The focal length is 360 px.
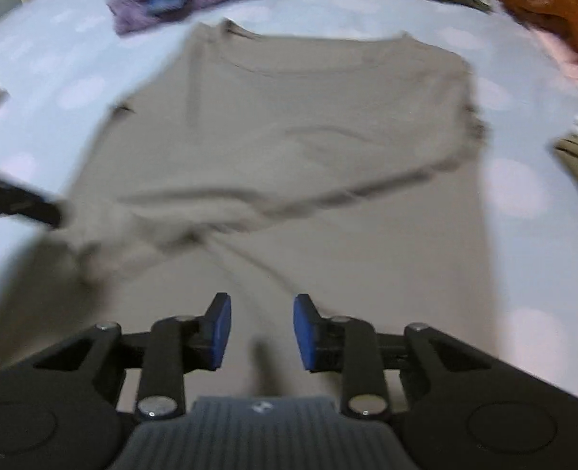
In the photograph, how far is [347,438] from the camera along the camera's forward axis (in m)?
0.050

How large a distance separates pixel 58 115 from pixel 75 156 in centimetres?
10.9

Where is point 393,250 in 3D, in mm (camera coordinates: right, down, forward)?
(73, 11, 242)

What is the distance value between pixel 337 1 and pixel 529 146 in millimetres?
414

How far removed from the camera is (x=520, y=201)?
0.889 feet

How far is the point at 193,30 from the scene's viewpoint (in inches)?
16.36

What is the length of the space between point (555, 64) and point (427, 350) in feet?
2.053

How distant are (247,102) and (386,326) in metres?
0.251

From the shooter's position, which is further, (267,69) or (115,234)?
(267,69)

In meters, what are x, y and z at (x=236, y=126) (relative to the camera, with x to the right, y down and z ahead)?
(-0.048, -0.101, 0.318)

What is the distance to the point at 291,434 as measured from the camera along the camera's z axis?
5.1 centimetres

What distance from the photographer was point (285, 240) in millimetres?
246

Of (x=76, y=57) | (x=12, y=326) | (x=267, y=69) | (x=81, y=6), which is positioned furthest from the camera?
(x=81, y=6)

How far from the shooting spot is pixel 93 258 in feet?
0.793

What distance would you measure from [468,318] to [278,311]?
5.01 inches

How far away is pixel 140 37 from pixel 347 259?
0.491 metres

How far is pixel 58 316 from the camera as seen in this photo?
0.716 feet

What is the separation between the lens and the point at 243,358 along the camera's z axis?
205 millimetres

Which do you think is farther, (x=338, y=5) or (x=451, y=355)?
(x=338, y=5)

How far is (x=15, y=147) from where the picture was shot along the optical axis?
0.337 meters

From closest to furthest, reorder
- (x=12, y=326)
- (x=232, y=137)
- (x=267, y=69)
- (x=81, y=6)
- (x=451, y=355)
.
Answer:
(x=451, y=355), (x=12, y=326), (x=232, y=137), (x=267, y=69), (x=81, y=6)

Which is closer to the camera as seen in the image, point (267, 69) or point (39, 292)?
point (39, 292)

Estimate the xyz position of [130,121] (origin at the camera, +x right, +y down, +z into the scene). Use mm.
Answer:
(-164, -117, 331)
